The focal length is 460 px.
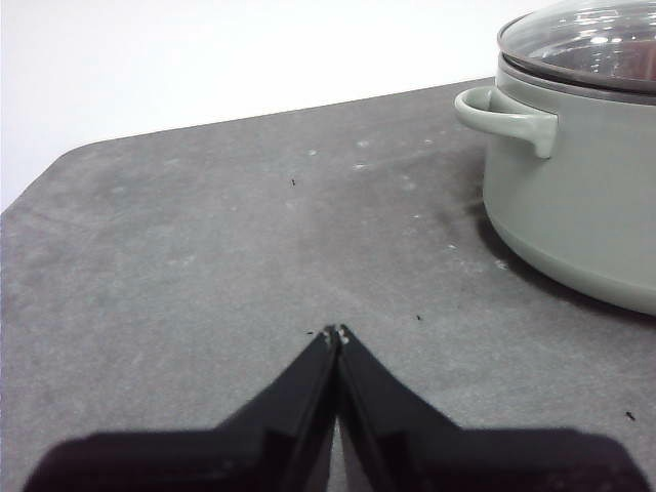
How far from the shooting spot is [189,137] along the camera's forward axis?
0.69 metres

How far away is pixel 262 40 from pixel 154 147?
22.3 cm

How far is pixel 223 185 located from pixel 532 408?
0.40 metres

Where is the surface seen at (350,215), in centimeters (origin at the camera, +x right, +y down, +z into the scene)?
(1.4, -2.9, 43.8)

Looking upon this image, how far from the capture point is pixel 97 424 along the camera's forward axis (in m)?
0.27

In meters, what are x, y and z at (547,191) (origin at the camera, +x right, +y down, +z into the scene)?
(0.126, -0.033, 0.277)

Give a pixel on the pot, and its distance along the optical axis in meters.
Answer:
(585, 204), 0.259 meters

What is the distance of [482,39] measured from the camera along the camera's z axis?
2.421 ft

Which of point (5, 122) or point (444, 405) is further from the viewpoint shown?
point (5, 122)

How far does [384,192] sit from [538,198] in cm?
20.0

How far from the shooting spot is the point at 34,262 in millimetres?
437

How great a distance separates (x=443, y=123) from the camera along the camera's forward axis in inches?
23.65

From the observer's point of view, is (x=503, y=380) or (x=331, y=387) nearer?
(x=331, y=387)

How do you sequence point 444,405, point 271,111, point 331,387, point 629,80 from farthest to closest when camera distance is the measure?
1. point 271,111
2. point 444,405
3. point 629,80
4. point 331,387

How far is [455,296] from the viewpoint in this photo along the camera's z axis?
1.074 ft

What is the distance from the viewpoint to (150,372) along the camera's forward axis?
30.2 centimetres

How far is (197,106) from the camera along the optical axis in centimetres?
71.9

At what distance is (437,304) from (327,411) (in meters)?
0.22
